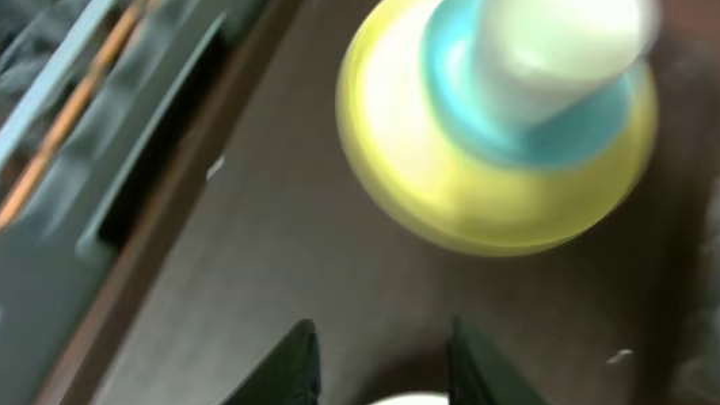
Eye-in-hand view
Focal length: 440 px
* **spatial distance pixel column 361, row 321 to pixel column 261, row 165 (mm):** 110
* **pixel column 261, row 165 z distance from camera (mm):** 268
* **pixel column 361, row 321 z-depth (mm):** 250
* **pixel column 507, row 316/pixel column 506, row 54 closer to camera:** pixel column 506, row 54
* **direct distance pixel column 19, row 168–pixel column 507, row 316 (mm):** 247
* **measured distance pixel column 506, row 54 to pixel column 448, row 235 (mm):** 108
